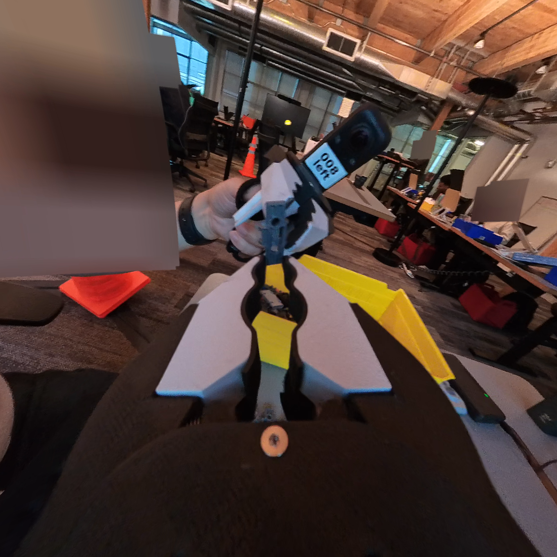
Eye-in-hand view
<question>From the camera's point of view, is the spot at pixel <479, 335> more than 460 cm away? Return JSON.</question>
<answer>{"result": false}</answer>
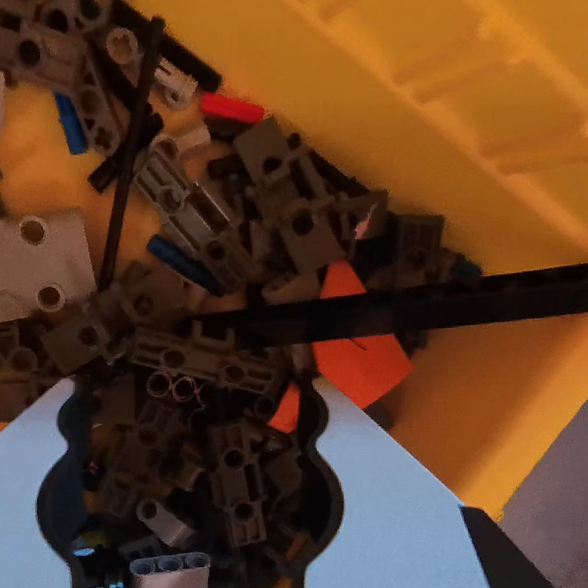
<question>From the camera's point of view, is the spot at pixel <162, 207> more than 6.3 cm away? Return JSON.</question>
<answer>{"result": true}</answer>
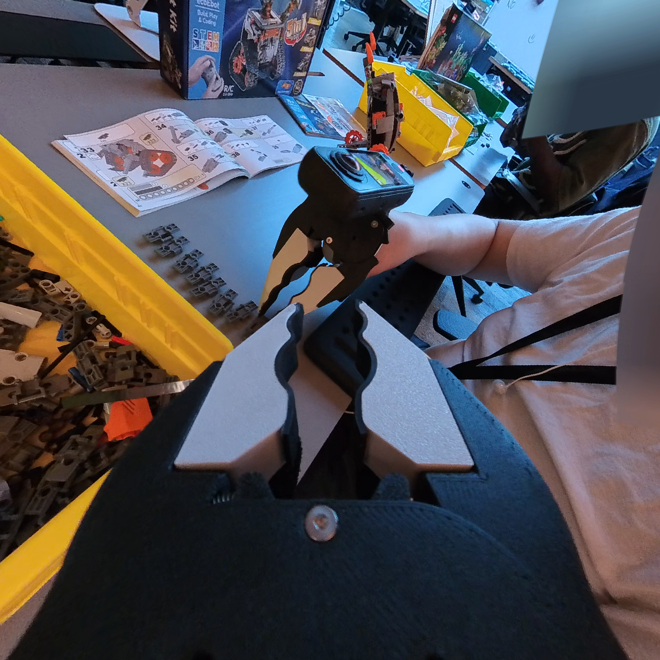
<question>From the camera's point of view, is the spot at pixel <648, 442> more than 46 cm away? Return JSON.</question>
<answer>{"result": false}</answer>
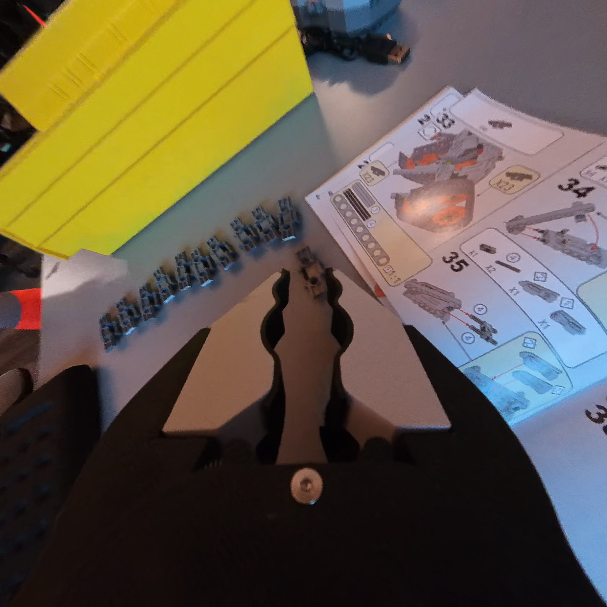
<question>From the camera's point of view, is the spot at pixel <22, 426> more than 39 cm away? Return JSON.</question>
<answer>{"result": false}</answer>
